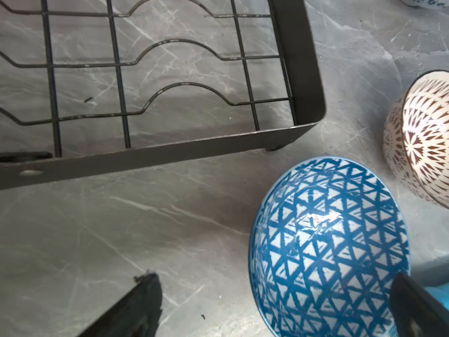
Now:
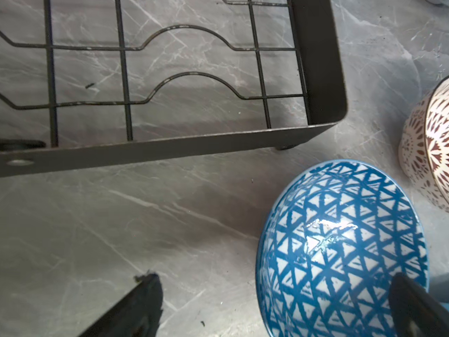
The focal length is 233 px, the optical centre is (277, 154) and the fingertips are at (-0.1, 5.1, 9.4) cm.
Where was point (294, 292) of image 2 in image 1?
[288, 282]
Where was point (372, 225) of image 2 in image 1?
[358, 217]
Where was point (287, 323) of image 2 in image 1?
[281, 310]
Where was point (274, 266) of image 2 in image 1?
[267, 259]
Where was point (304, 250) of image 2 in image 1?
[296, 243]
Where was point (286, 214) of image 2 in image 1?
[277, 211]
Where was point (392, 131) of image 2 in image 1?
[376, 128]
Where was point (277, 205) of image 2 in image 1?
[266, 201]
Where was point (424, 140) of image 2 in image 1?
[401, 135]
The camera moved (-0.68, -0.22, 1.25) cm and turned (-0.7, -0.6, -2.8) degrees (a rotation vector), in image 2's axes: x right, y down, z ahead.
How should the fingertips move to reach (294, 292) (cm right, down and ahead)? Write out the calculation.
Match in image 1: (288, 282)
Lens distortion: small
Corrected for the turn = (288, 282) rotated by (0.7, 0.6, 2.8) degrees = (284, 279)
Parallax in y = 279 - 292 = -13 px
Pixels from centre = 279 - 154 = 125 px
Depth = (focal length · move down - pixels from centre · move ahead) / parallax = (233 · (-0.22) - 125 · 1.25) / (-13) = (-51.26 - 156.25) / (-13) = -207.51 / (-13) = 16.0 cm
Right of the camera ≈ 1.2 cm
Down from the camera ≈ 8.9 cm
From the fingertips = (right, down, depth) - fingertips = (1.2, 8.9, 16.0) - (-0.1, 5.1, 9.4) = (1.3, 3.8, 6.6) cm
Would closing now pinch that exact spot? no
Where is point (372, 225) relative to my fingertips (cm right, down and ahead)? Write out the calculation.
Match in image 1: (358, 217)
Lens distortion: small
Corrected for the turn = (358, 217) rotated by (0.7, 0.6, 2.8) degrees = (357, 218)
Parallax in x = 357 - 372 = -15 px
Pixels from centre = 357 - 277 = 80 px
Depth = (focal length · move right - pixels from centre · move ahead) / parallax = (233 · (-0.68) - 80 · 1.25) / (-15) = (-158.44 - 100) / (-15) = -258.44 / (-15) = 17.2 cm
Right of the camera ≈ 7.0 cm
Down from the camera ≈ 5.0 cm
From the fingertips = (right, down, depth) - fingertips = (7.0, 5.0, 17.2) - (-0.1, 5.1, 9.4) = (7.1, -0.1, 7.8) cm
Would closing now pinch that exact spot? no
